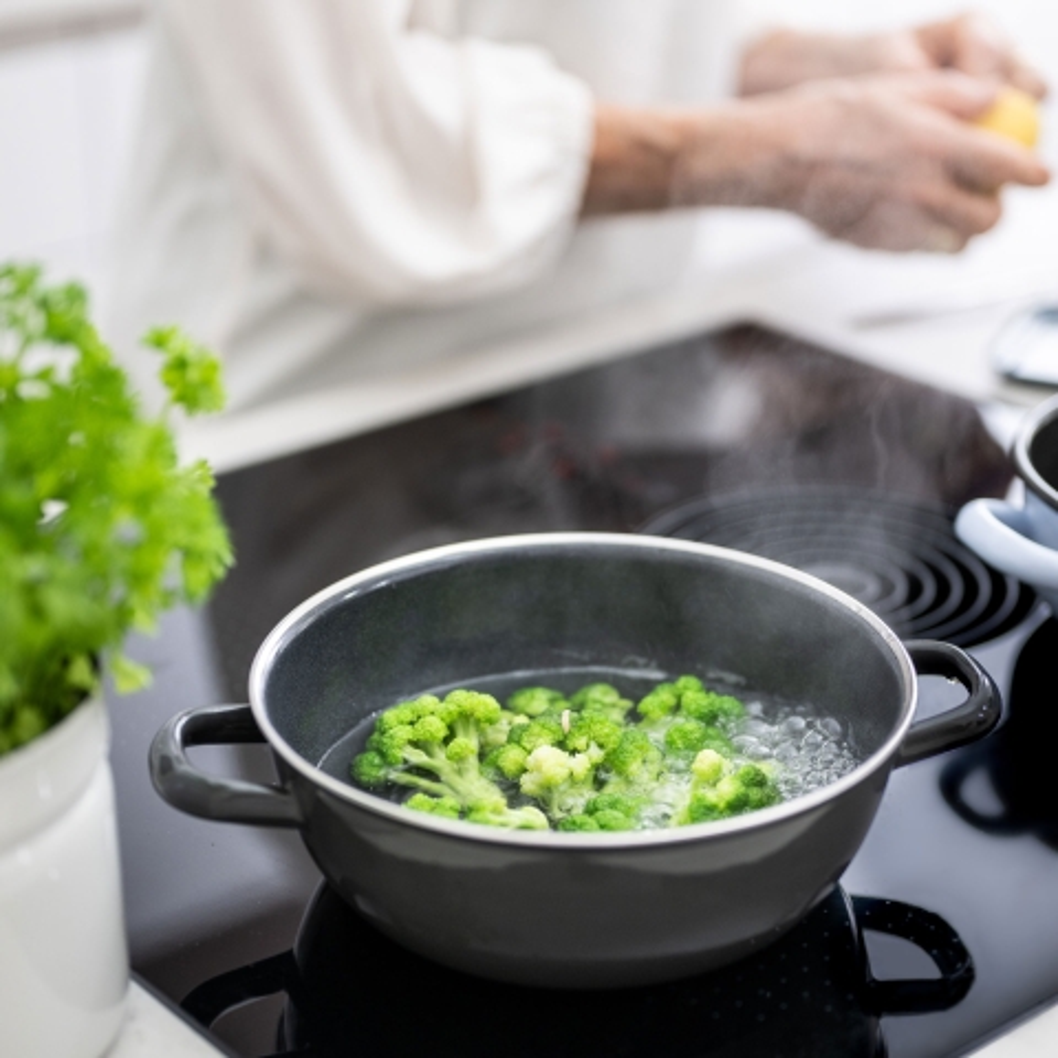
Q1. From the camera's point of view, which is nearer: the yellow lemon at [1012, 117] or the broccoli floret at [441, 757]?
A1. The broccoli floret is closest.

Q2. Let's figure out how wide the broccoli floret at [441, 757] is. (Unit: mm)
A2. 47mm

